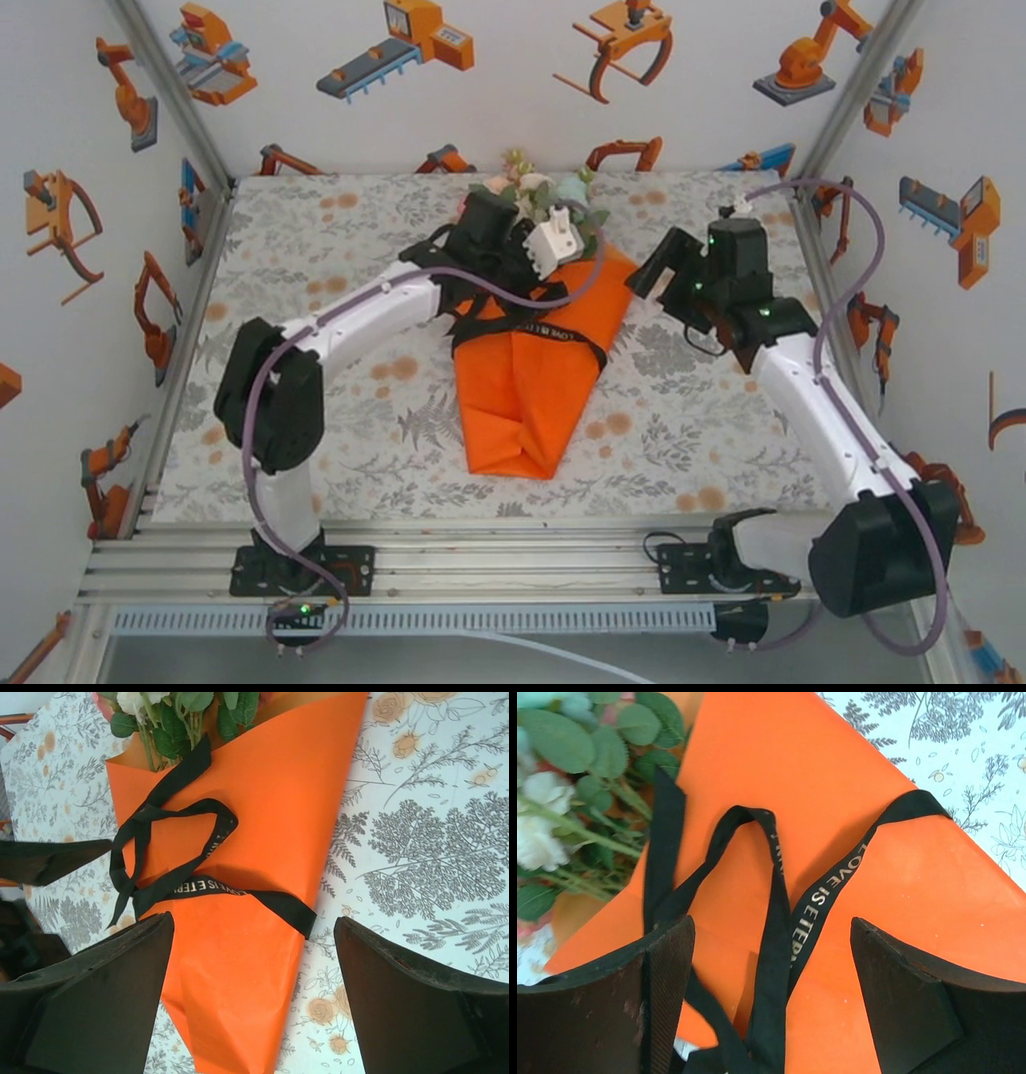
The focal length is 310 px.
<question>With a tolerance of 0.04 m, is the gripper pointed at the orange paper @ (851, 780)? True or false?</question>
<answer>false</answer>
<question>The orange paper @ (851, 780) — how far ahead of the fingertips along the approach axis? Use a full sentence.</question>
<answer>Ignoring sideways offset, the orange paper @ (851, 780) is ahead of the fingertips along the tool axis by 0.128 m.</answer>
